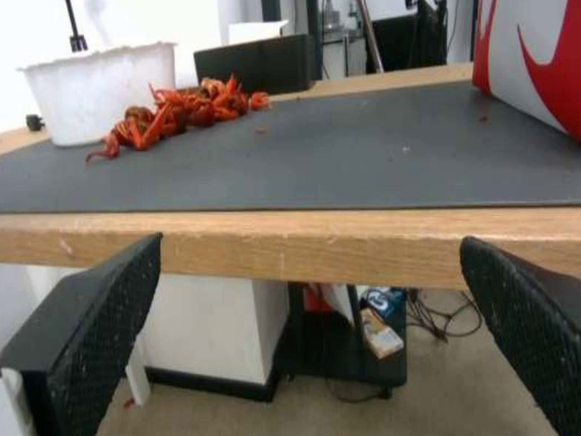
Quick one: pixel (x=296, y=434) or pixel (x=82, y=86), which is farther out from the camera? Pixel (x=296, y=434), I'd say.
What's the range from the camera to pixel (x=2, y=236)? Estimated at 26.2 centimetres.
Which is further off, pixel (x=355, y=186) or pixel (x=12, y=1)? Pixel (x=12, y=1) is further.
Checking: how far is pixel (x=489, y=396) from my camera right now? Its depth is about 111.0 centimetres.
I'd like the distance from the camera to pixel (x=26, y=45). It's about 104.6 centimetres away.
